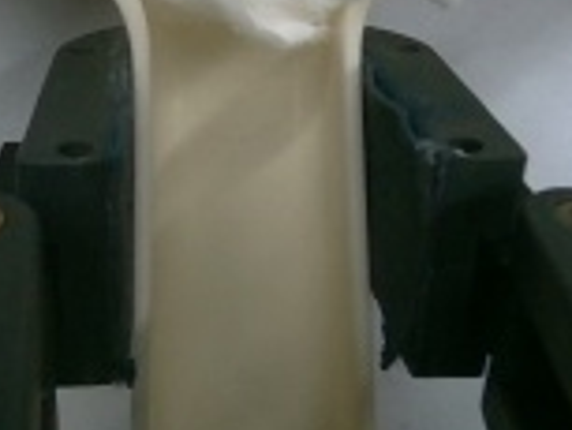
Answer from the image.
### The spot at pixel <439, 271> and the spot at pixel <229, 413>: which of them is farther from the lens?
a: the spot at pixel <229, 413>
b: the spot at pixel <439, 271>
a: the spot at pixel <229, 413>

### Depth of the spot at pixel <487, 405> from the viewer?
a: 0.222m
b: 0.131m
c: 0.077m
c: 0.077m

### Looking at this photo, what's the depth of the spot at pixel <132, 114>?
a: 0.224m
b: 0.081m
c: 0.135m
b: 0.081m

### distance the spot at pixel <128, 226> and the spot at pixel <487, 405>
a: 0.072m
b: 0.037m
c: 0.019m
b: 0.037m

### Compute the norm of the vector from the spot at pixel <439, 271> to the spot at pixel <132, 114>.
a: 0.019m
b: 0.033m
b: 0.033m

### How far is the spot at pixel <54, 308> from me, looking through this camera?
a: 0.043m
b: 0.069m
b: 0.069m

